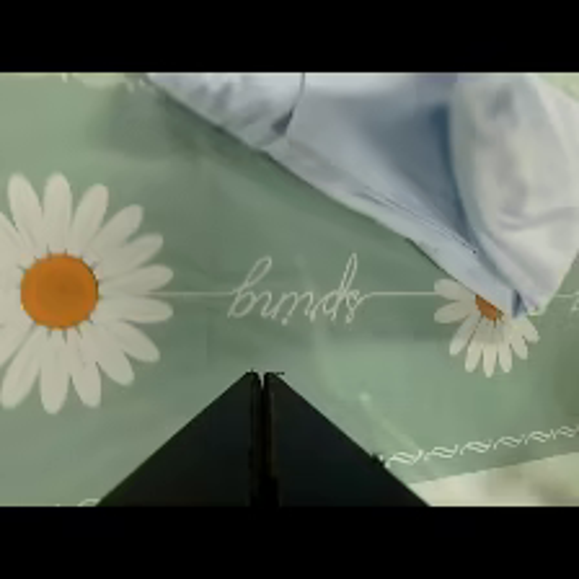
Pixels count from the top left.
(1) Please report the distance between the lens and point 487,272.
Solution: ~459 millimetres
(2) Taking 200 millimetres as the threshold, is point 78,474 beyond it from the camera? (Y/N)
Solution: Y
(3) For this image, is point 381,295 less than 240 millimetres away from the camera? (Y/N)
Solution: N
(4) Estimate the distance from the camera to point 365,133.
Solution: ~407 millimetres
(5) depth of point 182,262
Solution: ~343 millimetres
